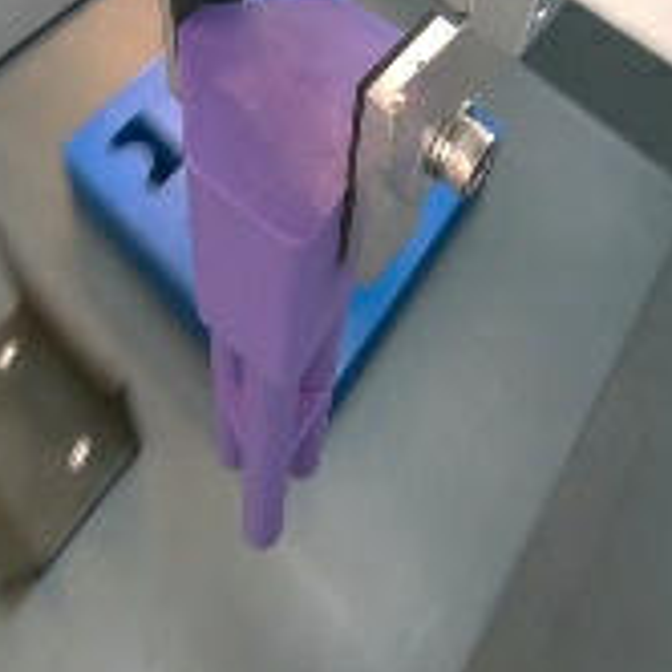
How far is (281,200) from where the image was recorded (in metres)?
0.115

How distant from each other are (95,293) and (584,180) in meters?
0.392

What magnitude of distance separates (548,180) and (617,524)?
0.740 ft

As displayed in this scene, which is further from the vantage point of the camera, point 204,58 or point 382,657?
point 382,657

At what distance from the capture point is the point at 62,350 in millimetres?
387

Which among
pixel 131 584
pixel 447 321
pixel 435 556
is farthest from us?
pixel 447 321

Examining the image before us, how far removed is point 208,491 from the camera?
1.299ft

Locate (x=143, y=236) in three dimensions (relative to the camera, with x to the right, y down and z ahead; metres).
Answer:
(-0.126, -0.048, 0.399)

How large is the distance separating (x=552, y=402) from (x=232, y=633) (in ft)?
0.793

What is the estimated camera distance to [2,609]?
35.3cm

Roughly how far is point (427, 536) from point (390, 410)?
0.211ft

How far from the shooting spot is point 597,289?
19.45 inches

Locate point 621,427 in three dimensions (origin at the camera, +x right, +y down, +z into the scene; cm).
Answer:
(18.0, 4.2, 43.1)

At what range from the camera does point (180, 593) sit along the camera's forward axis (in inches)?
14.64

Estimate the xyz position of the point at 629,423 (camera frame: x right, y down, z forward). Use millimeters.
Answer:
(184, 40, 429)

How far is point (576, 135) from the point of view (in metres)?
0.550

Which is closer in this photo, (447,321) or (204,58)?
(204,58)

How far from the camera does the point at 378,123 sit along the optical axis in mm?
101

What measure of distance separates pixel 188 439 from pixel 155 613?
0.082 metres

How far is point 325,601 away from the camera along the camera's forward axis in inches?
15.11

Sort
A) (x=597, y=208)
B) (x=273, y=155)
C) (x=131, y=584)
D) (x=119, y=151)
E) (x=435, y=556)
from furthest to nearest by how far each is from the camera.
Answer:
1. (x=597, y=208)
2. (x=119, y=151)
3. (x=435, y=556)
4. (x=131, y=584)
5. (x=273, y=155)

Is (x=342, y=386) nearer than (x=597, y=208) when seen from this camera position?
Yes

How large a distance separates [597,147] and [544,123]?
4.4 centimetres
